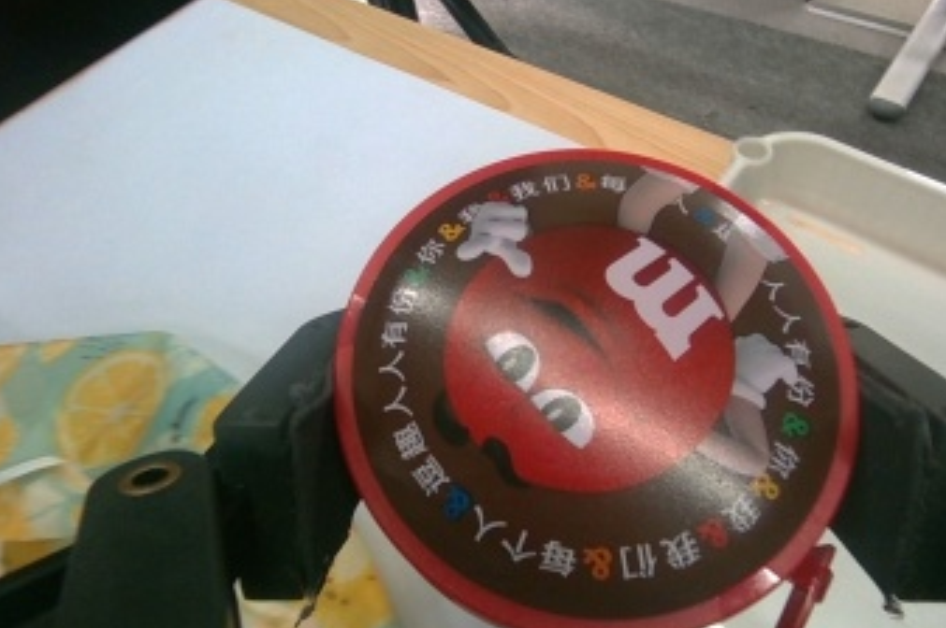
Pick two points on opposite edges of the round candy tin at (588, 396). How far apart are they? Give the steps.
True size: about 6.5 cm
Opposite edges: (338, 396), (854, 396)
Size in the image = 854 - 338 = 516 px
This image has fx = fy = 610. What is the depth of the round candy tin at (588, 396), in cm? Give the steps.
Depth = focal length * true size / size in the image = 610 * 6.5 / 516 = 7.7 cm
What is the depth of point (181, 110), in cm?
36.5
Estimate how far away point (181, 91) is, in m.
0.375
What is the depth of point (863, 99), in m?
1.273
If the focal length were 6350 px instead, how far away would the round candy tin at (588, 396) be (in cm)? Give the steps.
Depth = focal length * true size / size in the image = 6350 * 6.5 / 516 = 80.0 cm
